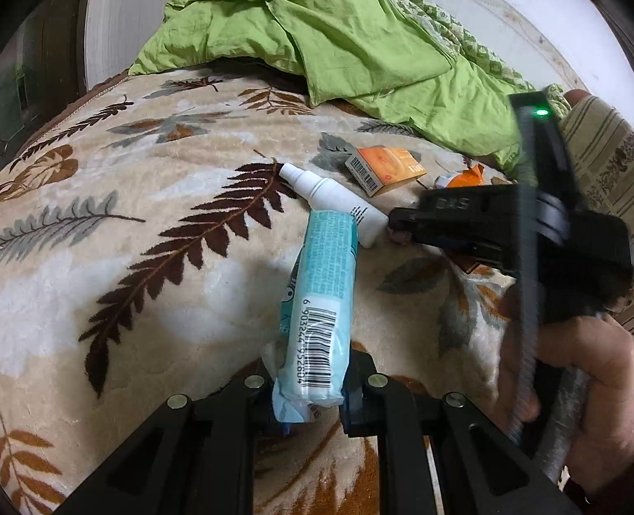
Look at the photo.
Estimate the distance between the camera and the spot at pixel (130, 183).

Around 170 millimeters.

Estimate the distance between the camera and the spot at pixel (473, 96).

Around 406 millimeters.

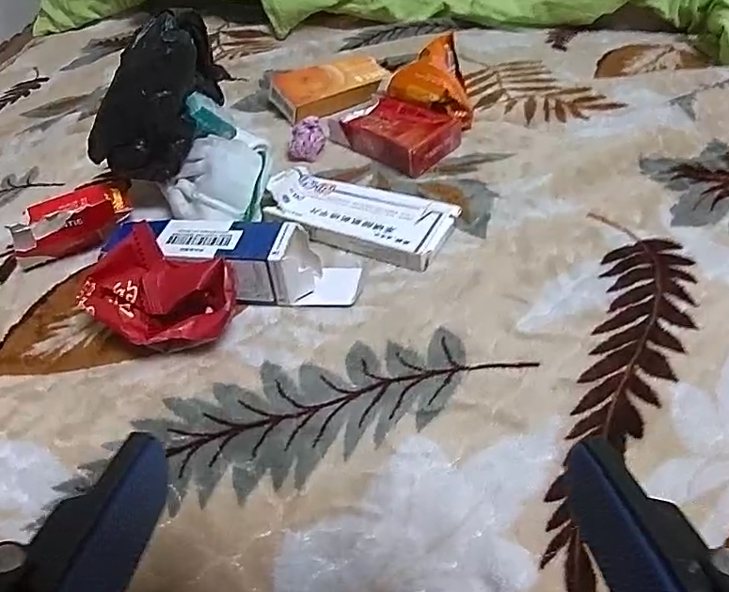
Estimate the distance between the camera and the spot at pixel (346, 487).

Around 230 millimeters.

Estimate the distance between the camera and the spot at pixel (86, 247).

Around 358 millimeters.

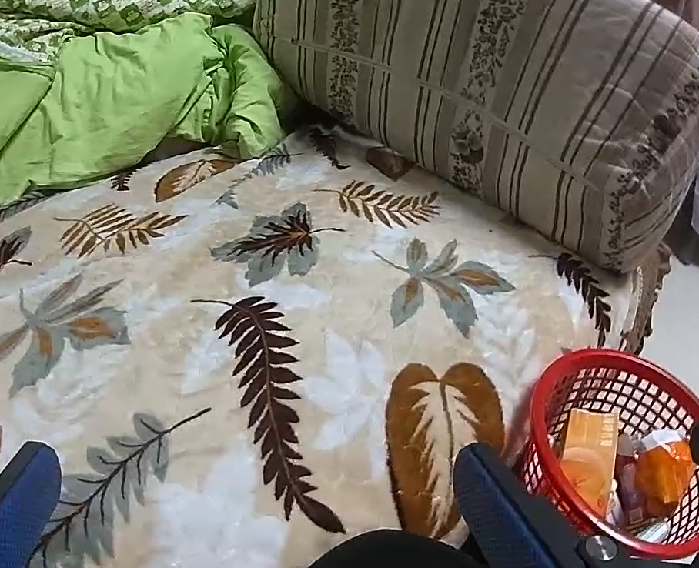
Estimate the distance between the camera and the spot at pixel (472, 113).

Around 603 millimeters.

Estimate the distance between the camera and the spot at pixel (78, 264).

Around 445 millimeters.

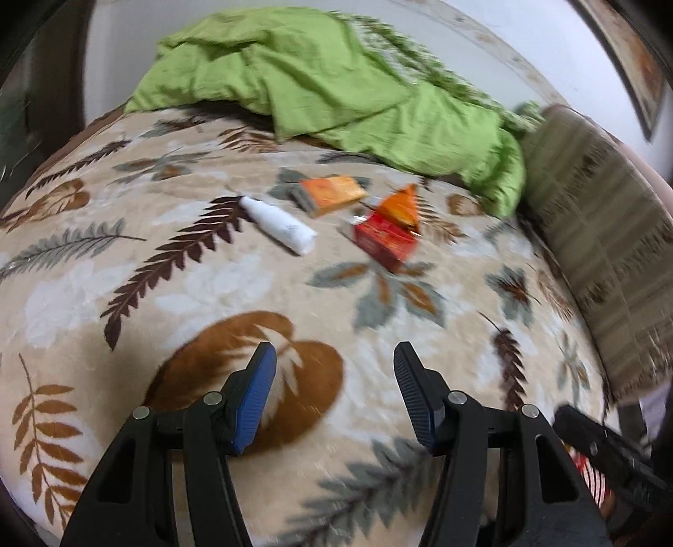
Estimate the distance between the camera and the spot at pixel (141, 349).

Around 149 millimeters.

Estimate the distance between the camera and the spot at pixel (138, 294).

Around 176 millimeters.

